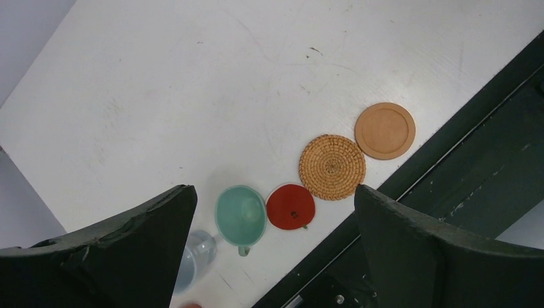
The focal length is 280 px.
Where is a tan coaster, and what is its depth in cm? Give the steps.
Location: (385, 130)
Edges: (354, 131), (415, 131)
Size in pixels = 415 - 354 = 61 px
Real size ≈ 9.1 cm
Depth = focal length * real size / size in pixels = 280 * 9.1 / 61 = 41.8 cm
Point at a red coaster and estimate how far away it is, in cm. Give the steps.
Location: (291, 206)
Edges: (266, 207), (315, 207)
Size in pixels = 315 - 266 = 49 px
Real size ≈ 8.4 cm
Depth = focal length * real size / size in pixels = 280 * 8.4 / 49 = 48.0 cm
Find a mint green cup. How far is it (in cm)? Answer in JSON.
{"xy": [241, 215], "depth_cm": 48.7}
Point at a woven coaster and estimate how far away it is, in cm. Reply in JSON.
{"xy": [332, 167], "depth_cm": 45.6}
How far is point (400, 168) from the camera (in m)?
0.440
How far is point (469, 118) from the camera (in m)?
0.419
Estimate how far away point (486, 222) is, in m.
0.409
